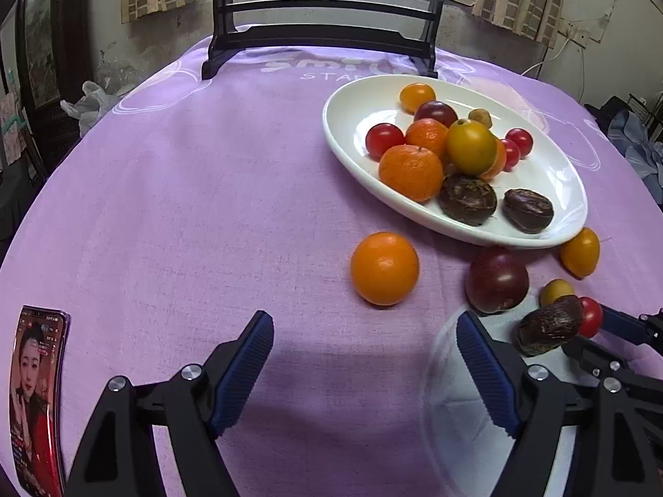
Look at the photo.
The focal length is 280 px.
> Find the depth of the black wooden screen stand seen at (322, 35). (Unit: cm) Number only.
36.4
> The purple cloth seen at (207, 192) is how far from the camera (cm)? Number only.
18.7
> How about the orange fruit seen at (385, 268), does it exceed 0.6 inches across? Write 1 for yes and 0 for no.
1
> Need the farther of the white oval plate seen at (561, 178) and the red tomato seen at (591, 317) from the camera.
white oval plate
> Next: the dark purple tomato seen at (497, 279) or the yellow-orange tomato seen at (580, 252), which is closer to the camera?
dark purple tomato
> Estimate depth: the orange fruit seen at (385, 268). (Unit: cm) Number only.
13.8
